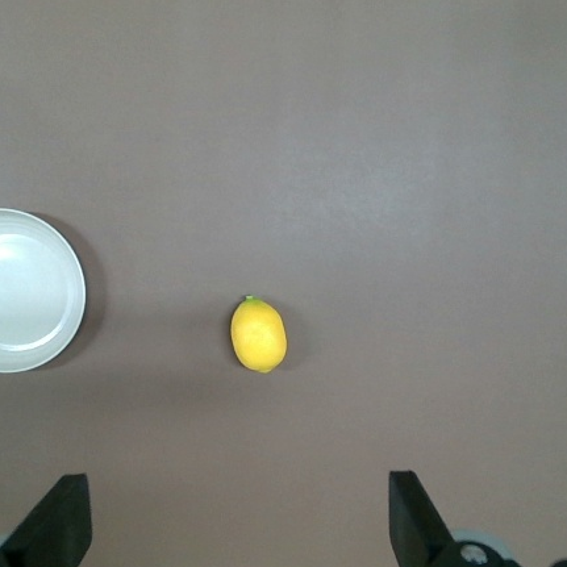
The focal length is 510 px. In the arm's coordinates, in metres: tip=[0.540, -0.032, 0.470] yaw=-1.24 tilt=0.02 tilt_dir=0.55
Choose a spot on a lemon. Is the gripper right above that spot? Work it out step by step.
Lemon: pixel (258, 332)
Spot straight below the gripper: (263, 311)
Offset right in the image ≈ -0.006 m
Offset up in the image ≈ -0.022 m
Image right, in the arm's axes = (cos(yaw), sin(yaw)) = (cos(-1.24), sin(-1.24)) = (0.325, -0.946)
Image up, in the arm's axes = (-sin(yaw), cos(yaw)) = (0.946, 0.325)
Move = offset right * image right + offset up * image up = -0.006 * (0.325, -0.946) + (-0.022) * (0.946, 0.325) = (-0.023, -0.001) m
New position = tip + move = (0.540, -0.032) + (-0.023, -0.001) = (0.517, -0.033) m
Distance to move = sqrt((-0.023)^2 + (-0.001)^2) = 0.023 m
Lined up (within 0.02 m)? 0.023 >= 0.02, so no
